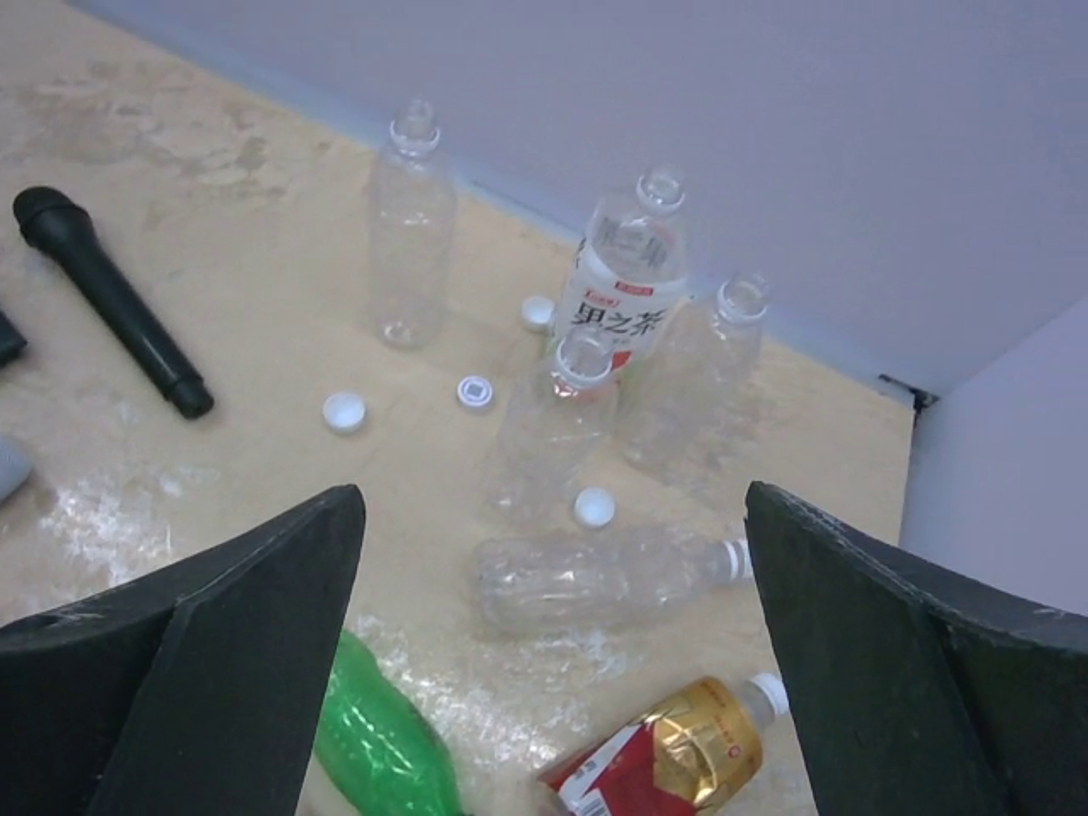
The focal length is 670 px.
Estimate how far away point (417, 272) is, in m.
0.501
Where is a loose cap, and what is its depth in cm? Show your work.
Pixel: (594, 507)
Edges: (573, 508), (616, 508)
Size in the image = 616 - 573 = 43 px
Actual size ≈ 3.4 cm
Distance = focal length · actual size / size in the image = 670 · 3.4 / 43 = 53.0 cm
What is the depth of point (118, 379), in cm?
50.7
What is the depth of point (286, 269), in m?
0.590
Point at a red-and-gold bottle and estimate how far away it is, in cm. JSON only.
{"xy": [680, 765], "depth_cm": 41.3}
